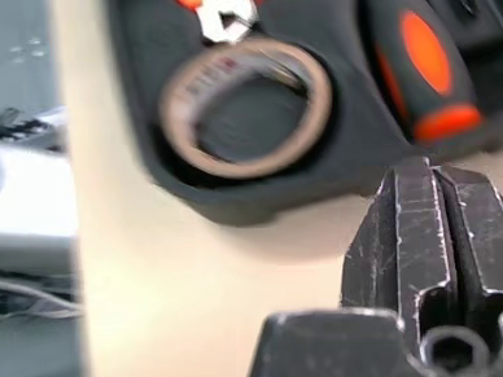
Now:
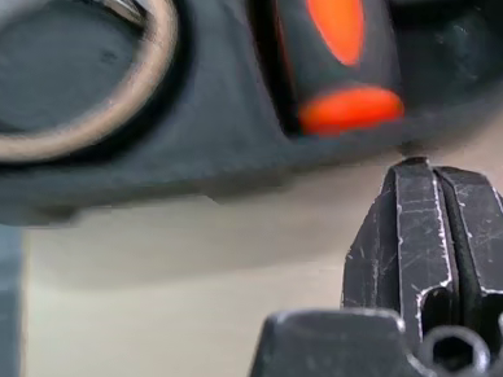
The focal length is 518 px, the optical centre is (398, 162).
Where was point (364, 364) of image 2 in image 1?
on the gripper
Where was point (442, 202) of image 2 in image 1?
on the gripper
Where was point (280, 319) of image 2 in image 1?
on the gripper
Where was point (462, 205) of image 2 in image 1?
on the gripper
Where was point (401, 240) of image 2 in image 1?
on the gripper
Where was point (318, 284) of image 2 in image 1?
hidden
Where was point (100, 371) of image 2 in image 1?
out of view
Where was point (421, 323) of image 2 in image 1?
on the gripper
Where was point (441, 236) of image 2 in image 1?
on the gripper
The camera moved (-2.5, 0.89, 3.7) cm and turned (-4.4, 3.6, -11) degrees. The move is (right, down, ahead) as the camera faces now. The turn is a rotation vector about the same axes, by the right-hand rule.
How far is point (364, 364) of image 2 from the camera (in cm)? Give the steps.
Match in image 1: it moves with the camera, so can't triangulate
Depth ≈ 4.8 cm
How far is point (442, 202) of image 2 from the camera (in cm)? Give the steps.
Match in image 1: it moves with the camera, so can't triangulate
Depth ≈ 8.0 cm
